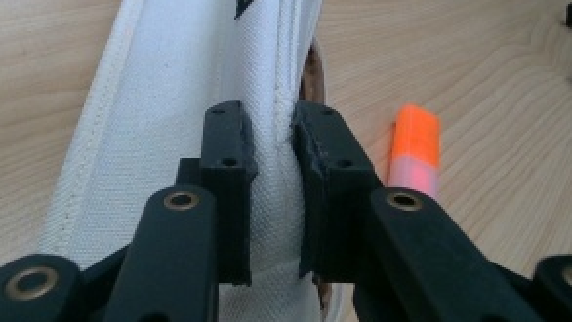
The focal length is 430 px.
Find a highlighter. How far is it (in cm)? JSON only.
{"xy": [416, 149], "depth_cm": 22.7}
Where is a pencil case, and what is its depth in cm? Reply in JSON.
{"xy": [211, 36], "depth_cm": 21.6}
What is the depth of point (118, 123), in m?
0.188
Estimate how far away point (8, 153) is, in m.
0.175
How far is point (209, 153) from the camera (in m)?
0.089
